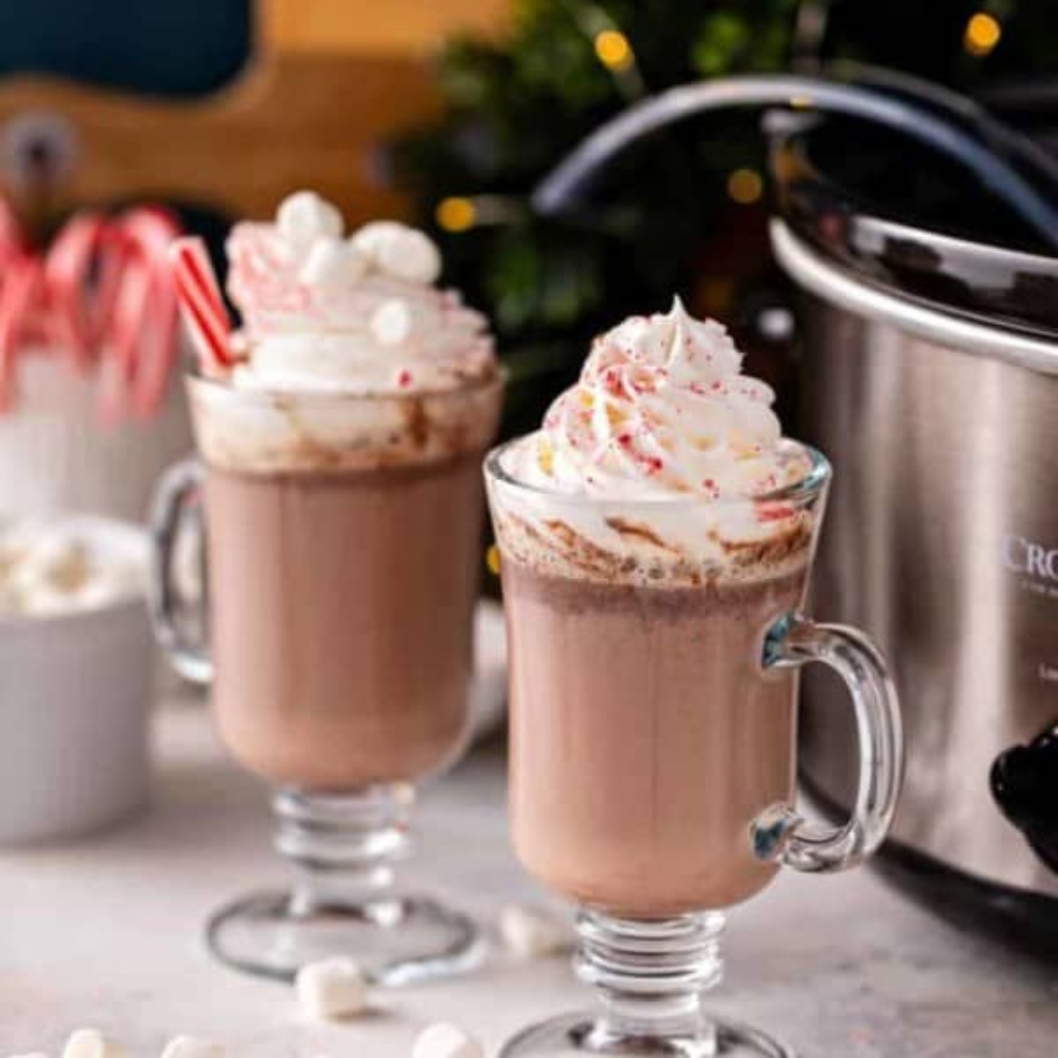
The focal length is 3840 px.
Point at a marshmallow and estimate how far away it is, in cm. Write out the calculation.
Location: (399, 251)
Opposite edges: (357, 231), (439, 270)
Apparent size = sqrt((439 - 357)**2 + (270 - 231)**2) = 91 px
Real size ~ 2.3 cm
Depth = focal length * real size / apparent size = 3840 * 2.3 / 91 = 97.1 cm
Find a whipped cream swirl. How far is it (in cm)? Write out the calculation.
Location: (662, 418)
Opposite edges: (514, 454), (771, 408)
Apparent size = sqrt((771 - 514)**2 + (454 - 408)**2) = 261 px
Real size ~ 6.0 cm
Depth = focal length * real size / apparent size = 3840 * 6.0 / 261 = 88.3 cm
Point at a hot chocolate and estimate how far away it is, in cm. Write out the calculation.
Location: (332, 568)
Opposite edges: (327, 203), (342, 954)
Apparent size = sqrt((342 - 327)**2 + (954 - 203)**2) = 751 px
Real size ~ 19.1 cm
Depth = focal length * real size / apparent size = 3840 * 19.1 / 751 = 97.7 cm
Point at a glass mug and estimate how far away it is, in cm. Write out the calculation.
Location: (670, 737)
Opposite edges: (665, 1050), (670, 499)
Apparent size = sqrt((670 - 665)**2 + (1050 - 499)**2) = 551 px
Real size ~ 12.7 cm
Depth = focal length * real size / apparent size = 3840 * 12.7 / 551 = 88.5 cm
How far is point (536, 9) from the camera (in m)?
1.259
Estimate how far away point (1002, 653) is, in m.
0.928
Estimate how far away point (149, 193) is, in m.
1.373
